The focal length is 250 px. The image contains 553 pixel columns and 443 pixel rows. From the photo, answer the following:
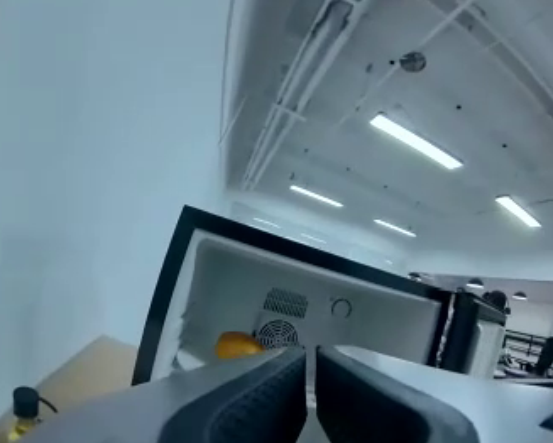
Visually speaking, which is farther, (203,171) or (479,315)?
(203,171)

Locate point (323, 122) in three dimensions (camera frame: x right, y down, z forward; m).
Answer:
(0.685, -1.474, 3.589)

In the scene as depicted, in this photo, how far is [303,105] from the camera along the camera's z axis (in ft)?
7.583

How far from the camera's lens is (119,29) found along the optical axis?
376mm

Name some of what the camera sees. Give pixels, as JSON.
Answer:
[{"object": "black cap", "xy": [22, 410]}]

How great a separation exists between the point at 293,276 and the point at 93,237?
53.0 cm

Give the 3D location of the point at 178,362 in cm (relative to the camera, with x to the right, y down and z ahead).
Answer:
(-14.8, 20.8, 34.2)

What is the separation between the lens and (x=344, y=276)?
31.2 cm

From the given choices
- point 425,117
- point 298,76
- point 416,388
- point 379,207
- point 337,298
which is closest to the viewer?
point 416,388

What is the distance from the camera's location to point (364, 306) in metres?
0.503

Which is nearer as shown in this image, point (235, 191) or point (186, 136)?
point (186, 136)

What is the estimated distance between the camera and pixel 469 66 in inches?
73.04

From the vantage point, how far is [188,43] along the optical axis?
707 millimetres

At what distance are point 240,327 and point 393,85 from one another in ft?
9.881

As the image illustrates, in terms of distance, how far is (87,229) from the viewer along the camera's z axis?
1.835 ft

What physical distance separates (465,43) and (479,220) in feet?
13.066

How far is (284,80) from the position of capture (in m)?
2.026

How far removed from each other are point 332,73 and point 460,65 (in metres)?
1.403
